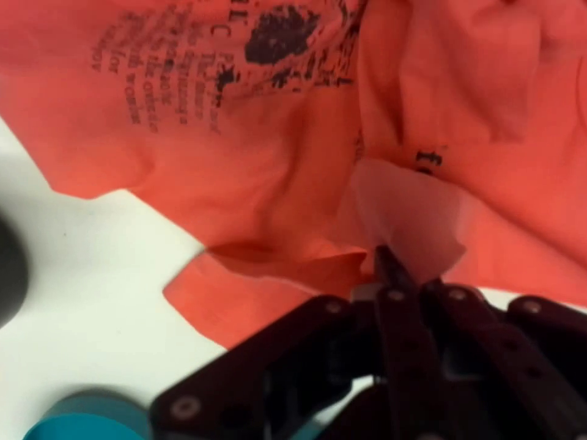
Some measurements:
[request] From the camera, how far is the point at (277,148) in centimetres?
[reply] 27.4 centimeters.
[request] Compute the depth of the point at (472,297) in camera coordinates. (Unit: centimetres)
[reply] 12.5 centimeters.
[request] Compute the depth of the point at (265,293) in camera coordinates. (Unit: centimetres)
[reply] 32.3 centimeters.
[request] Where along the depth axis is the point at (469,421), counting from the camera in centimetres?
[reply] 8.2 centimeters.
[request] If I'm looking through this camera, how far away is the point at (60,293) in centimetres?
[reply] 34.4 centimeters.
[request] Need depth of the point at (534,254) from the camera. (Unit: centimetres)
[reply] 30.9 centimeters.
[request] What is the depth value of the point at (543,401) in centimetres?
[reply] 7.7 centimeters.
